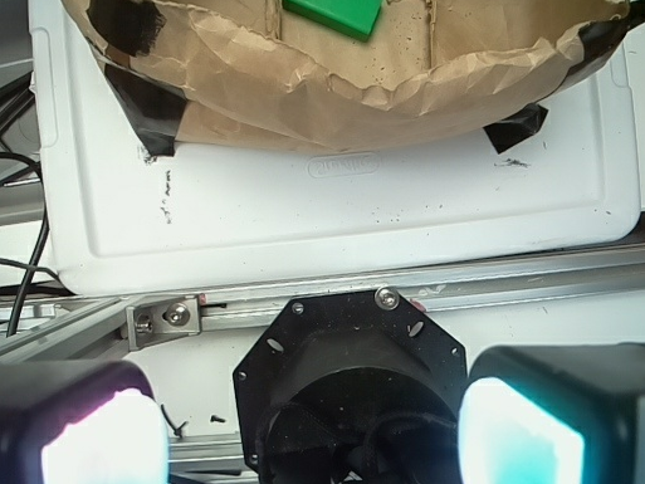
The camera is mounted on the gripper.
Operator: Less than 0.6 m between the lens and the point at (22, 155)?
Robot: Yep.
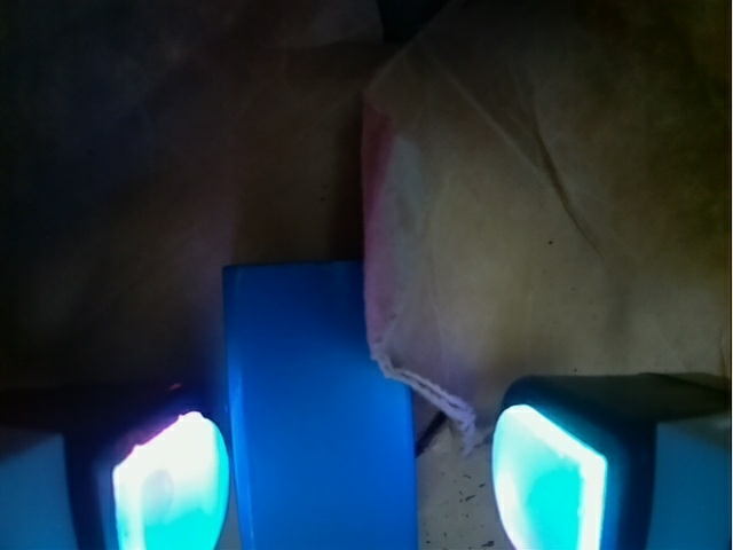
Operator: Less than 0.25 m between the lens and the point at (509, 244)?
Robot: Yep.
